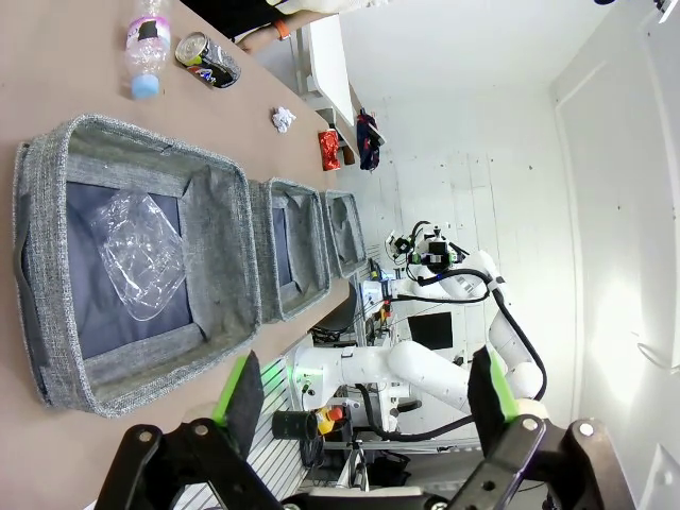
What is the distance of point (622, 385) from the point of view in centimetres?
237.4

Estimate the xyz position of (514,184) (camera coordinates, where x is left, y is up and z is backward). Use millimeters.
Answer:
(-1697, 761, -3544)

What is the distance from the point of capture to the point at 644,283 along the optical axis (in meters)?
2.088

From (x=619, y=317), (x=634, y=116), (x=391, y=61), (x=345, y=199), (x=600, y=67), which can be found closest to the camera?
(x=345, y=199)

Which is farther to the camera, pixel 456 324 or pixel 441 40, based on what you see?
pixel 456 324

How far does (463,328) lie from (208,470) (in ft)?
12.365

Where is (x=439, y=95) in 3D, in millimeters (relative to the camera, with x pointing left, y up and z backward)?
(-987, 1723, -3685)

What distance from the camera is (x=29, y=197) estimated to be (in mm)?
213

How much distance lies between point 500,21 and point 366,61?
1.227 meters

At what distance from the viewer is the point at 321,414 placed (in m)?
1.138

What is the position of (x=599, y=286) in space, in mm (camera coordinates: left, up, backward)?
(-2242, -225, -2870)

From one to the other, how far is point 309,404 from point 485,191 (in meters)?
3.146

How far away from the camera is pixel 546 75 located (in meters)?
3.097

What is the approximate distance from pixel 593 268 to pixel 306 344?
300.0 cm

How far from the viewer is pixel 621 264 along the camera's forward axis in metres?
2.436

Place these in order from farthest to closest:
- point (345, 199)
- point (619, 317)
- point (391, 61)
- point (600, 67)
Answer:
1. point (391, 61)
2. point (619, 317)
3. point (600, 67)
4. point (345, 199)

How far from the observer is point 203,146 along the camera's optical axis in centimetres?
52.8

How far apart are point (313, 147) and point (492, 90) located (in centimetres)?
327.6

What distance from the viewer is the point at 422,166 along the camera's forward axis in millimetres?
3780

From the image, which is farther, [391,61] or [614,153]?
[391,61]

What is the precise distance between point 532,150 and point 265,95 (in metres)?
3.496

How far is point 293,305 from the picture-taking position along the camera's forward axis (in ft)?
2.365

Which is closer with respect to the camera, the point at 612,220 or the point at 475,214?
the point at 612,220
